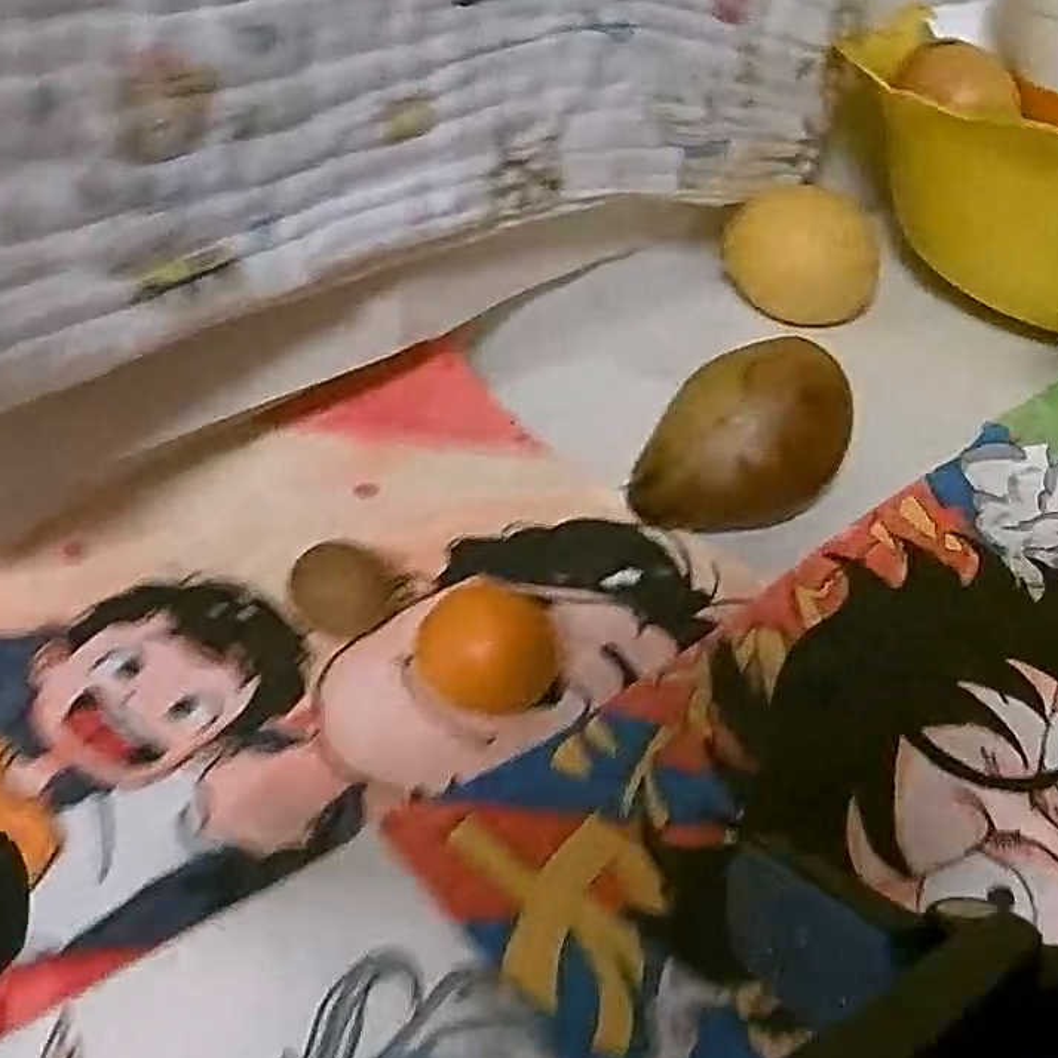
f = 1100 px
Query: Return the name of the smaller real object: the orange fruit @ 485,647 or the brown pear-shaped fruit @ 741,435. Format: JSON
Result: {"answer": "orange fruit"}
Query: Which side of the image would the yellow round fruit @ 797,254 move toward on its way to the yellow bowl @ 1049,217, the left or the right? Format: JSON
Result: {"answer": "right"}
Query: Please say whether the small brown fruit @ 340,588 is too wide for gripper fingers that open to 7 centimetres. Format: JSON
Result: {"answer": false}
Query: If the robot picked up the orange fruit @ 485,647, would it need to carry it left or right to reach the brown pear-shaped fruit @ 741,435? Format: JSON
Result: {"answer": "right"}
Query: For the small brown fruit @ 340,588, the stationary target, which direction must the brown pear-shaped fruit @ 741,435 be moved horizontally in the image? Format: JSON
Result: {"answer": "left"}
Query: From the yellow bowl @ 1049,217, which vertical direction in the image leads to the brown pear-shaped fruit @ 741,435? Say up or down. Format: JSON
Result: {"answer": "down"}
